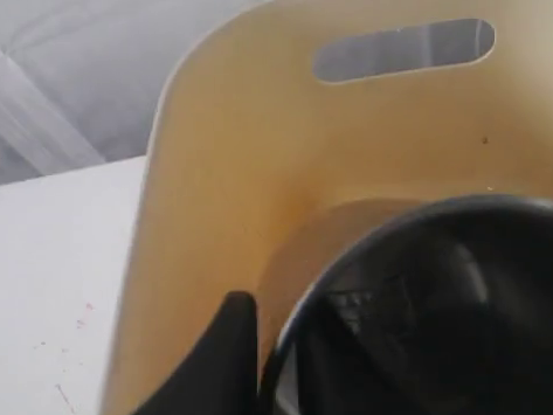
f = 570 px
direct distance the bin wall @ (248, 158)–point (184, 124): 2.2 inches.
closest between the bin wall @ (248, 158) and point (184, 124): Point (184, 124).
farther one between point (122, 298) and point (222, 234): Point (222, 234).
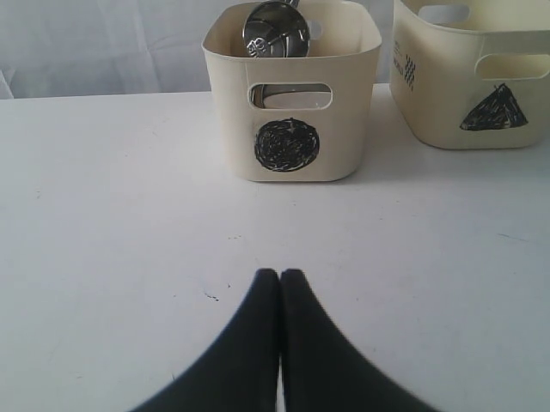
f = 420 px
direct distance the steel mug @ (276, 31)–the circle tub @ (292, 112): 4.9 inches.
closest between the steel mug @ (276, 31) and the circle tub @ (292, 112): The circle tub.
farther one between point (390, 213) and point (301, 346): Point (390, 213).
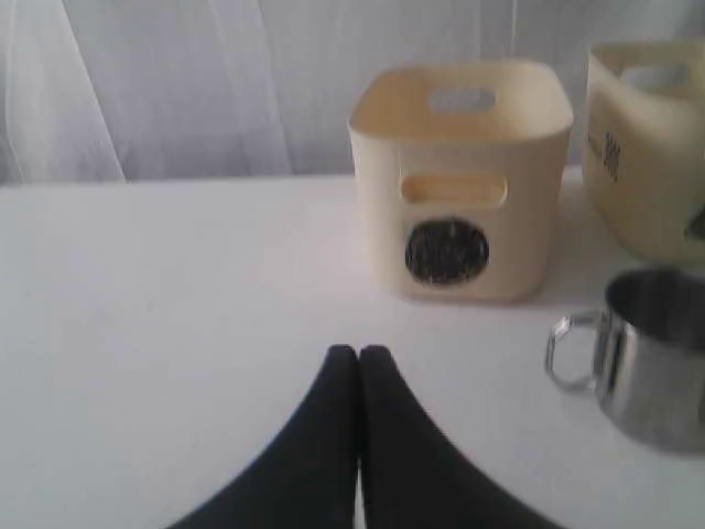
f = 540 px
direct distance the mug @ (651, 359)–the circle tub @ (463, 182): 7.4 inches.
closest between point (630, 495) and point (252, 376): Point (630, 495).
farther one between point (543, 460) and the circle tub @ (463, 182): The circle tub @ (463, 182).
